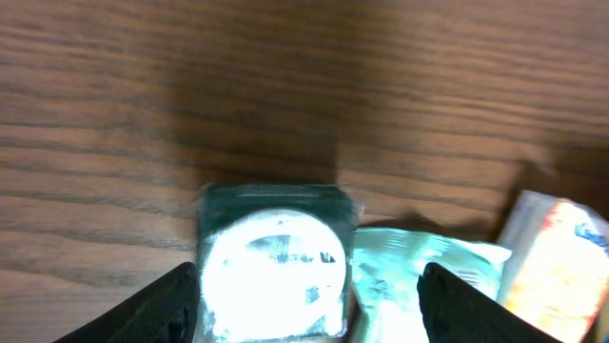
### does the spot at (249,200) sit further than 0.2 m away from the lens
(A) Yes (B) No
B

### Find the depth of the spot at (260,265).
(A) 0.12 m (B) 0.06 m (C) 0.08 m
A

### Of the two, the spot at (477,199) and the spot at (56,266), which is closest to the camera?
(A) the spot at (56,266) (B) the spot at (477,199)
A

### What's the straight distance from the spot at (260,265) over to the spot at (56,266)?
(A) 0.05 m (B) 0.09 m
B

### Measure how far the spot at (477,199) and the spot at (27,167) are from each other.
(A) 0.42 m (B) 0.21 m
B

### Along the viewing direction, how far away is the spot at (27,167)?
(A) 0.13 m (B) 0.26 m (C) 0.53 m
A

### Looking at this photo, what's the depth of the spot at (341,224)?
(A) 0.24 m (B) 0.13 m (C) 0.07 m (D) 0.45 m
B

